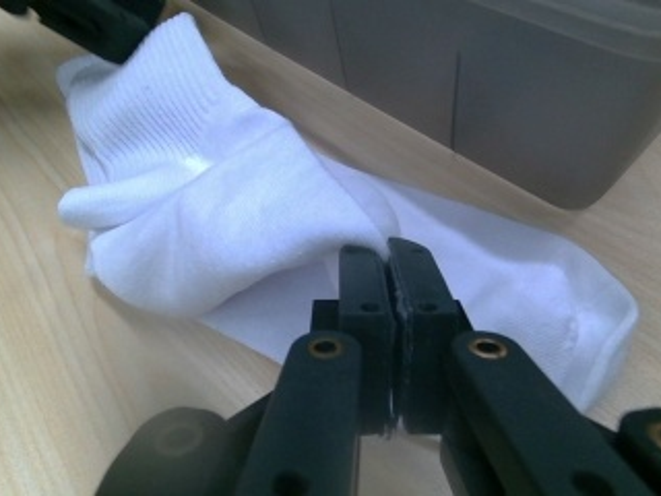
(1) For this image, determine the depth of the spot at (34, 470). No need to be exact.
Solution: About 14 cm
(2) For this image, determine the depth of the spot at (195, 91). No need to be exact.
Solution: About 18 cm
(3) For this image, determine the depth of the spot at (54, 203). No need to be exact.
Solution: About 20 cm
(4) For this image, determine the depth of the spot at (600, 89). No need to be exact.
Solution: About 11 cm
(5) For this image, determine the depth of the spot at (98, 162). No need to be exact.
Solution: About 20 cm
